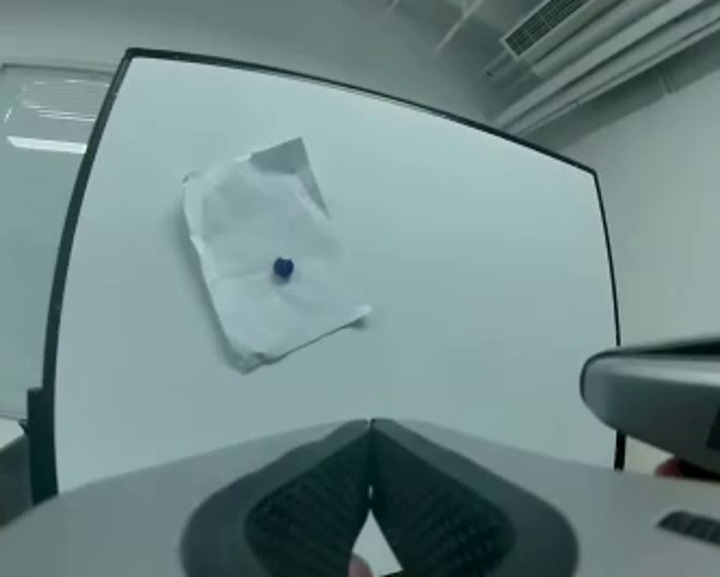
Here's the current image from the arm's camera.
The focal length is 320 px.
Seen from the camera, which is farther off, the whiteboard at (494, 294) or the surface at (571, 70)? the surface at (571, 70)
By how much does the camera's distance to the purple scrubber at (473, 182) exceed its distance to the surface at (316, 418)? purple scrubber not found
Which is further off, the surface at (645, 156) or the surface at (353, 301)? the surface at (645, 156)
